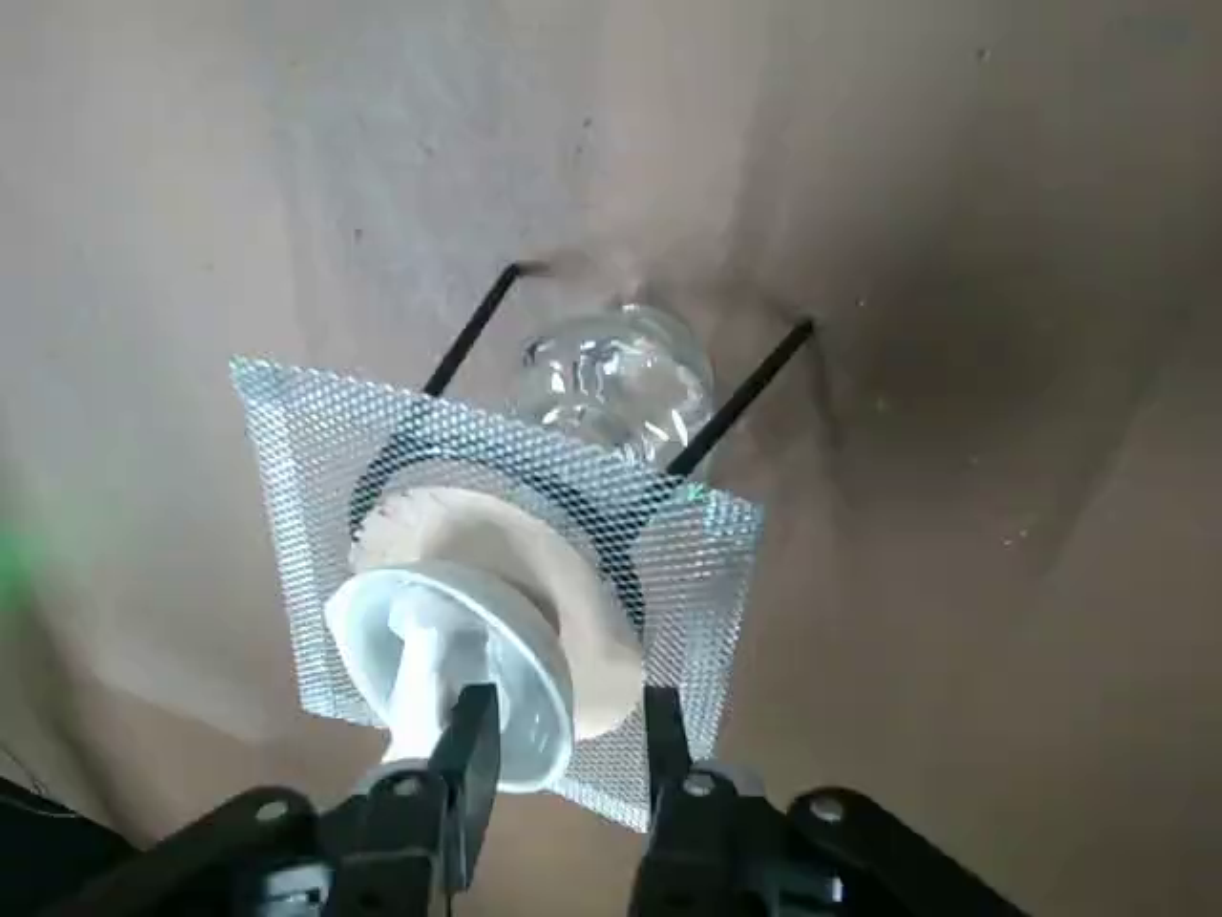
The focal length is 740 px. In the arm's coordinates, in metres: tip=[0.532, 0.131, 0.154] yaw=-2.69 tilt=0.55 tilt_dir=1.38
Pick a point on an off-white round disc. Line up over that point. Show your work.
Off-white round disc: at (594, 642)
Spot straight below the gripper: (573, 720)
Gap right in the picture ≈ 0.000 m
Gap up in the picture ≈ 0.010 m
Picture right, in the arm's axes = (cos(yaw), sin(yaw)) = (cos(-2.69), sin(-2.69)) = (-0.900, -0.436)
Picture up, in the arm's axes = (-sin(yaw), cos(yaw)) = (0.436, -0.900)
Move = gap right × picture right + gap up × picture up = 0.000 × (-0.900, -0.436) + 0.010 × (0.436, -0.900) = (0.004, -0.009) m
New position = tip + move = (0.532, 0.131) + (0.004, -0.009) = (0.536, 0.122) m
Distance to move = √(0.004² + (-0.009)²) = 0.010 m
Already lined up (within 0.02 m)? 0.010 < 0.02, so yes
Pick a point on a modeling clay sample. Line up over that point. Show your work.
Modeling clay sample: at (419, 692)
Spot straight below the gripper: (573, 720)
Gap right in the picture ≈ -0.028 m
Gap up in the picture ≈ 0.010 m
Picture right, in the arm's axes = (cos(yaw), sin(yaw)) = (cos(-2.69), sin(-2.69)) = (-0.900, -0.436)
Picture up, in the arm's axes = (-sin(yaw), cos(yaw)) = (0.436, -0.900)
Move = gap right × picture right + gap up × picture up = -0.028 × (-0.900, -0.436) + 0.010 × (0.436, -0.900) = (0.030, 0.003) m
New position = tip + move = (0.532, 0.131) + (0.030, 0.003) = (0.562, 0.134) m
Distance to move = √(0.030² + 0.003²) = 0.030 m
Already lined up (within 0.02 m)? 0.030 ≥ 0.02, so no
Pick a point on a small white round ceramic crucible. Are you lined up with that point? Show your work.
Small white round ceramic crucible: at (514, 711)
Spot straight below the gripper: (573, 720)
Gap right in the picture ≈ -0.012 m
Gap up in the picture ≈ 0.000 m
Picture right, in the arm's axes = (cos(yaw), sin(yaw)) = (cos(-2.69), sin(-2.69)) = (-0.900, -0.436)
Picture up, in the arm's axes = (-sin(yaw), cos(yaw)) = (0.436, -0.900)
Move = gap right × picture right + gap up × picture up = -0.012 × (-0.900, -0.436) + 0.000 × (0.436, -0.900) = (0.011, 0.005) m
New position = tip + move = (0.532, 0.131) + (0.011, 0.005) = (0.543, 0.136) m
Distance to move = √(0.011² + 0.005²) = 0.012 m
Lined up (within 0.02 m)? 0.012 < 0.02, so yes
